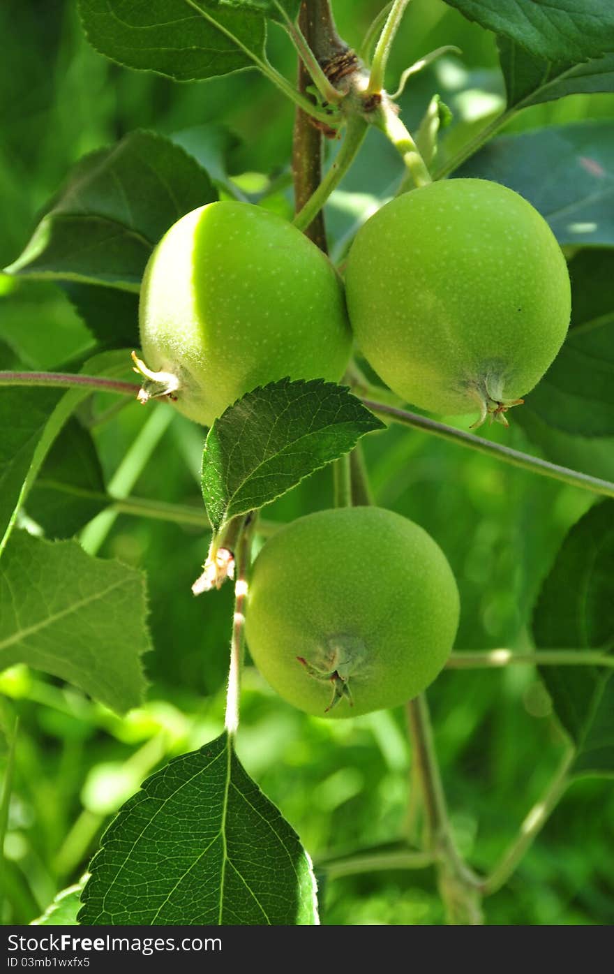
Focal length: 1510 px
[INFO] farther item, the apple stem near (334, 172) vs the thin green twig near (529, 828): thin green twig
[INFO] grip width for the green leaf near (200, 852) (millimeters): 36
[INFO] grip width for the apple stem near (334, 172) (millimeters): 3
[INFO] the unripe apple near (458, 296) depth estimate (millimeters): 242
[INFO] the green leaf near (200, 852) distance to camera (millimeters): 259
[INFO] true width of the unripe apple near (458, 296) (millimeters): 39
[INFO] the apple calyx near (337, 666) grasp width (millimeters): 10
